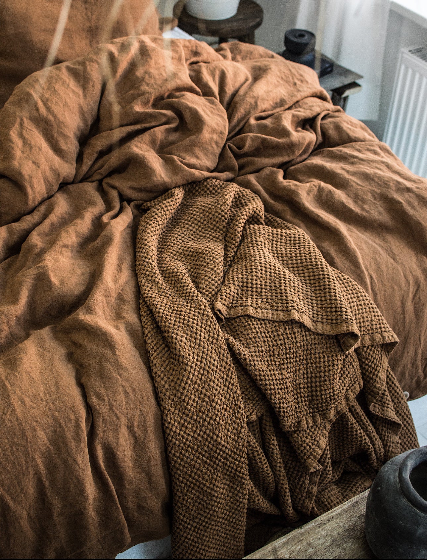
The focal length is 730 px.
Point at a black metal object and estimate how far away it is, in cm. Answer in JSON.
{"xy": [305, 51], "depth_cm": 255.0}
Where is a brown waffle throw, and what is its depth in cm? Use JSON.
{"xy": [259, 369], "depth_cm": 163.8}
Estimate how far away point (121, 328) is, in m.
1.630
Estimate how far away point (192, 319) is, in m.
1.640
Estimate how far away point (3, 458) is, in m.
1.505
